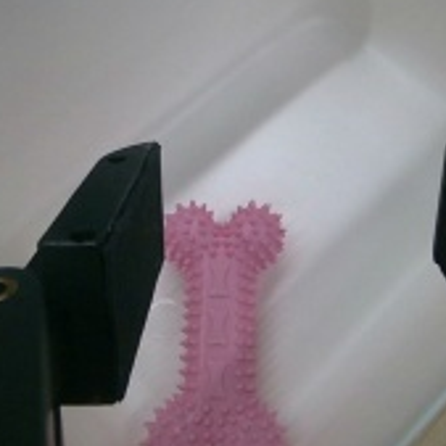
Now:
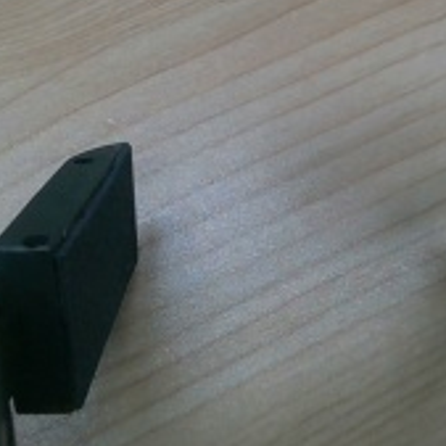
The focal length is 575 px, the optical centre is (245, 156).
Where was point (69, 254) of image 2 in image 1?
on the gripper
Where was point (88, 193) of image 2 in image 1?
on the gripper
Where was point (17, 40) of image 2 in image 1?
out of view
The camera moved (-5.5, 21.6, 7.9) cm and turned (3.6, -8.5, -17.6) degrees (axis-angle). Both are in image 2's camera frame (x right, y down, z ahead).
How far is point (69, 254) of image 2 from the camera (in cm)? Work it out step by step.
In image 1: it moves with the camera, so can't triangulate
Depth ≈ 6.7 cm
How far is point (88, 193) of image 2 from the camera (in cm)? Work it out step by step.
In image 1: it moves with the camera, so can't triangulate
Depth ≈ 7.7 cm
